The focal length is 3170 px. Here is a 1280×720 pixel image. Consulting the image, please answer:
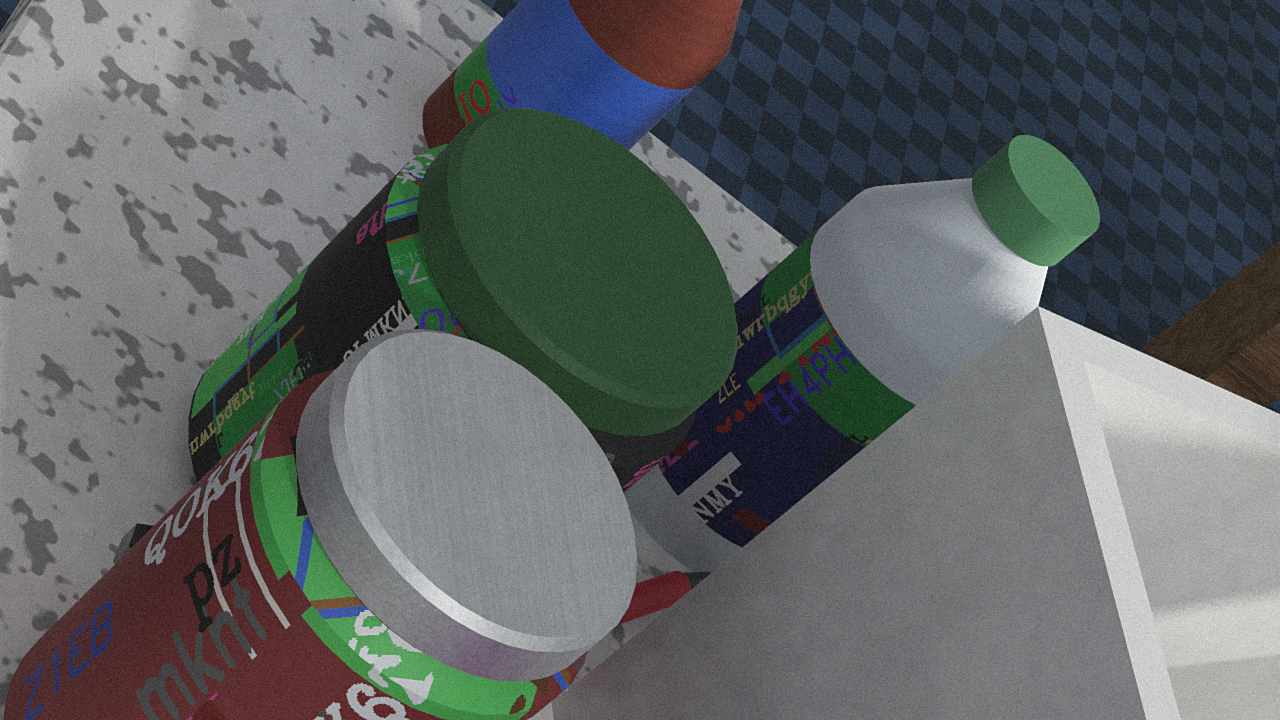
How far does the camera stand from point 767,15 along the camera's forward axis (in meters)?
2.90

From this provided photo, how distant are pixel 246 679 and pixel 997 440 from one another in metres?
0.17

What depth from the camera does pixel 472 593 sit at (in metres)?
0.57

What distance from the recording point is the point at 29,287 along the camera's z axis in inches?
28.60

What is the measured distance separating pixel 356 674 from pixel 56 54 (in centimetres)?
25.7

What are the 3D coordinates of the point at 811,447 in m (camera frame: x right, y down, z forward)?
(0.043, 0.022, 0.790)

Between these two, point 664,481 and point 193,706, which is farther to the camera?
point 664,481

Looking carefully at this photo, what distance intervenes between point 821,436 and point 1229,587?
11.0cm

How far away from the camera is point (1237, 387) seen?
264.6 cm

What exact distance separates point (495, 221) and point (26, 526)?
12.1 centimetres

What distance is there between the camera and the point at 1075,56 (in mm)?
3258

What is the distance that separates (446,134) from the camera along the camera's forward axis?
2.789 feet

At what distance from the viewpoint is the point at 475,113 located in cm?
84.3

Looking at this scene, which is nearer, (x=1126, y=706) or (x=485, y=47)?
(x=1126, y=706)

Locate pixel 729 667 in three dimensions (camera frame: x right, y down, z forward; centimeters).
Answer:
(2.0, 6.9, 70.8)

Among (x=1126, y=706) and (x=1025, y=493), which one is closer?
(x=1126, y=706)

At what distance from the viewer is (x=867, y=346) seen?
2.528ft
